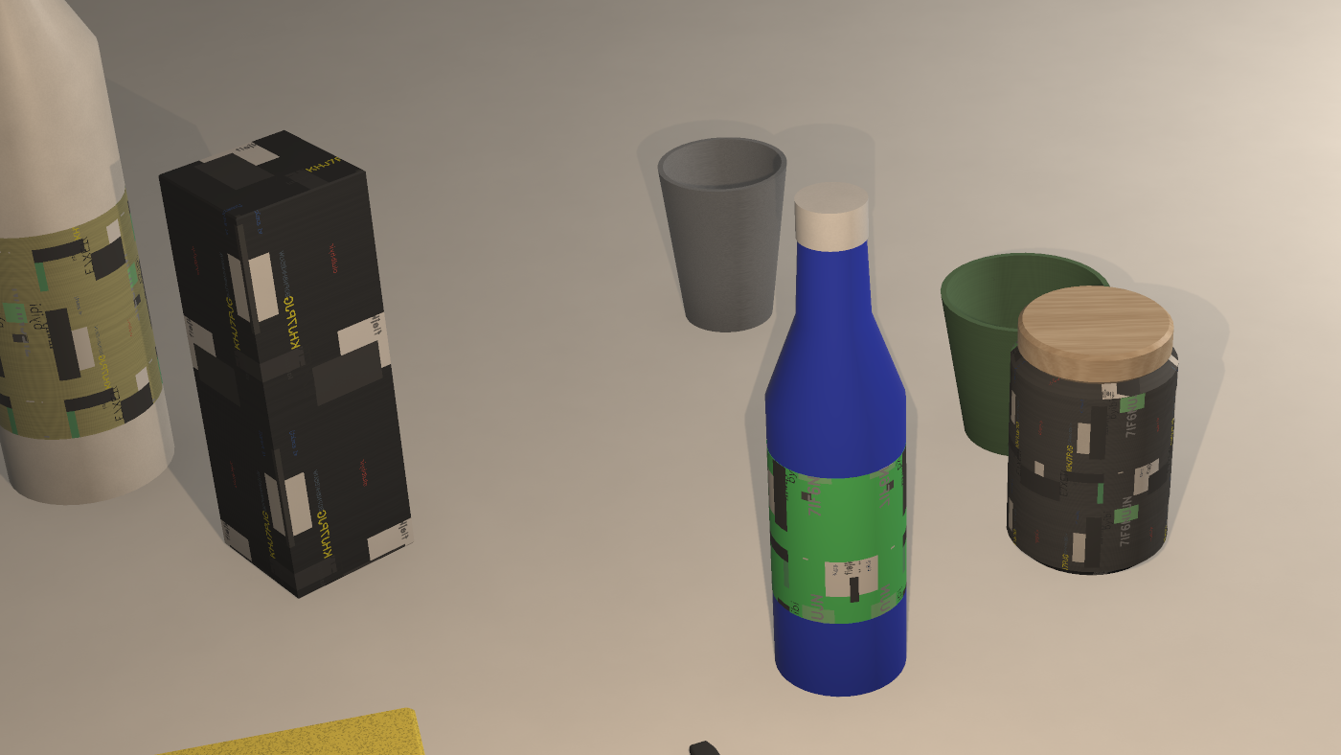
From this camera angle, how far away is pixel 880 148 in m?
1.520

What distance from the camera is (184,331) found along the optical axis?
4.425 ft

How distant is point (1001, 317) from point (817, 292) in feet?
0.987

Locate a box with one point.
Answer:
(290, 357)

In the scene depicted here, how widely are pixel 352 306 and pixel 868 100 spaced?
623 millimetres

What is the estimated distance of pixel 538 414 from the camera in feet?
4.079

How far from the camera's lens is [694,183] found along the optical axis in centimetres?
132.2

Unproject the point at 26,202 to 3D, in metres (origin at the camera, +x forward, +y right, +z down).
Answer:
(1.103, -0.311, -0.084)

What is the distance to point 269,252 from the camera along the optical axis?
101.9cm

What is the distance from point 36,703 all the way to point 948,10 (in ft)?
3.126

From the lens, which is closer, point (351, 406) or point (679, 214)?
point (351, 406)

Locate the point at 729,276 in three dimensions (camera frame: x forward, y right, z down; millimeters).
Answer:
(1289, 33, -57)

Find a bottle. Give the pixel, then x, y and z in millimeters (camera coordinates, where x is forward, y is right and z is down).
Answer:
(836, 465), at (955, 70, 37)

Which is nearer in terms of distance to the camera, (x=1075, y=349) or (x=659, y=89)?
(x=1075, y=349)

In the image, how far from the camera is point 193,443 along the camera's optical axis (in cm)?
123.6

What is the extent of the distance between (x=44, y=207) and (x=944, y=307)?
448mm

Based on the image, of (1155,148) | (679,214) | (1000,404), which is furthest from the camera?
(1155,148)

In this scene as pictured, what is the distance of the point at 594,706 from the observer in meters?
1.019

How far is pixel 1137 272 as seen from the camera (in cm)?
134.9
